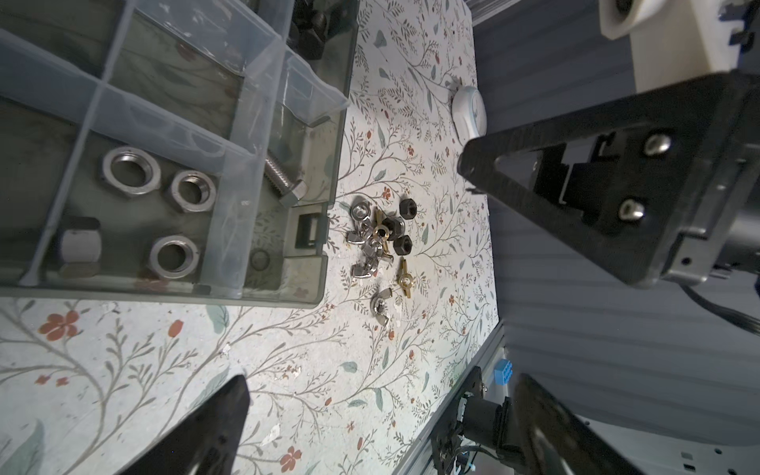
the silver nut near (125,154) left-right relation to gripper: Left.
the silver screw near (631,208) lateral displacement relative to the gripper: Right by 92 mm.
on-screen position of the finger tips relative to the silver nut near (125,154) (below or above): Below.
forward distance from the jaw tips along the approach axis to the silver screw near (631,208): 28 mm.
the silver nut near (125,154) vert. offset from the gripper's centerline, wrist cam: Up by 61 mm.
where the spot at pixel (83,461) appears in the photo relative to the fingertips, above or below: Below.
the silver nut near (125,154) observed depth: 143 mm.
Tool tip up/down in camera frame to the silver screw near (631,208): Up.
